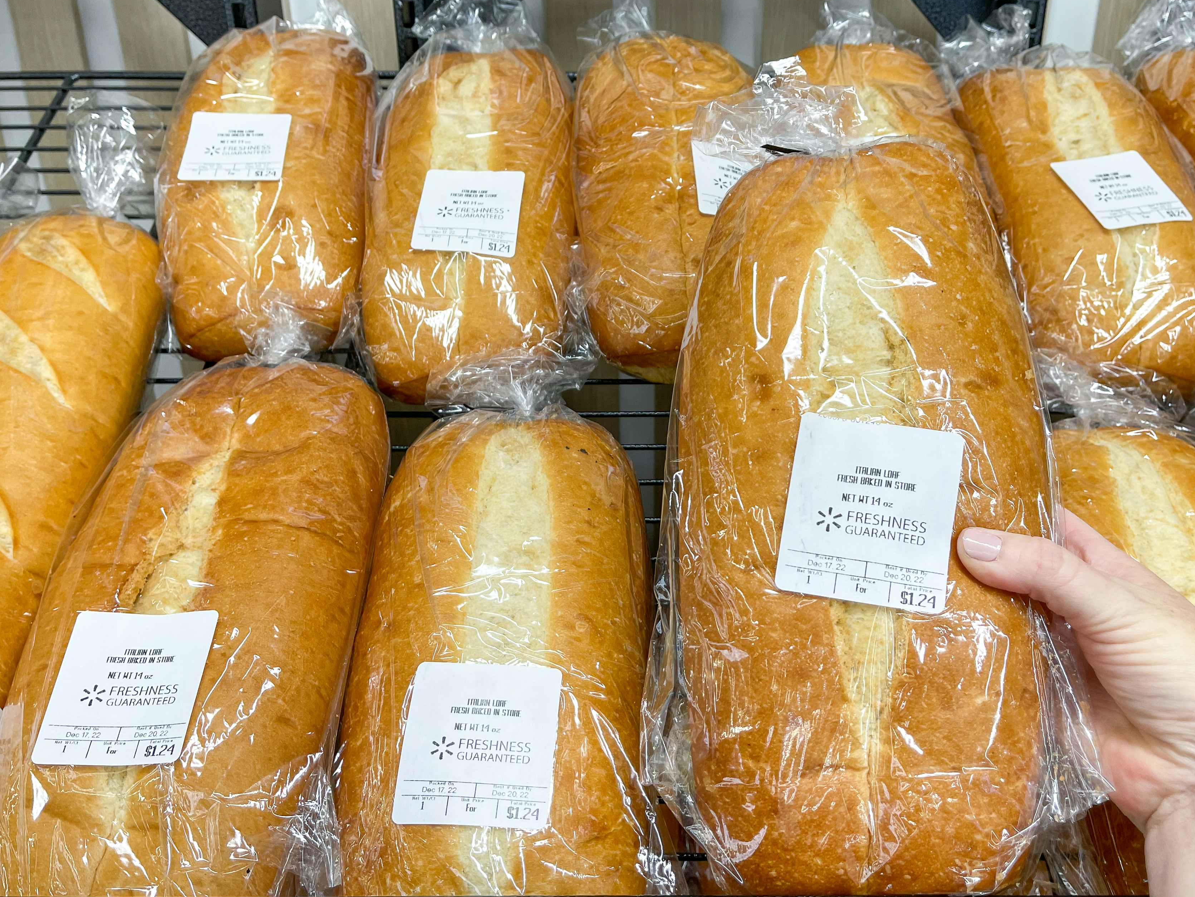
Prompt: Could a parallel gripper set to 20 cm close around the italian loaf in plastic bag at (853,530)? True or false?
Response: true

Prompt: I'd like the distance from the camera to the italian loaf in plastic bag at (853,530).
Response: 36.0 cm

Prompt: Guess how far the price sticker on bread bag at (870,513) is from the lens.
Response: 36.0 cm

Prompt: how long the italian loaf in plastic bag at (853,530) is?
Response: 27.2 cm

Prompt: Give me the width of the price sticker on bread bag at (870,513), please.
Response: 5.5 cm

